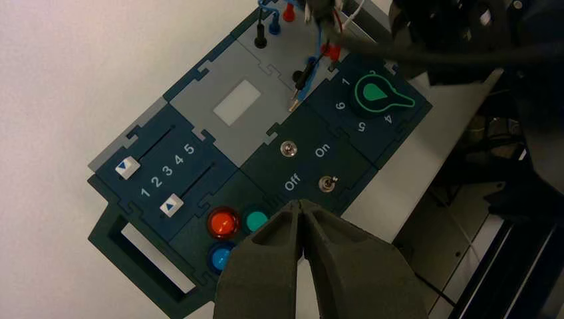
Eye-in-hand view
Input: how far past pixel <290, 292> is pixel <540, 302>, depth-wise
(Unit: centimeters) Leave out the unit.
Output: 22.3
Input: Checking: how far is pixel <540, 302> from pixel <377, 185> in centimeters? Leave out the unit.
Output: 20.0
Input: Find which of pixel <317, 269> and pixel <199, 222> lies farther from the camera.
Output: pixel <199, 222>
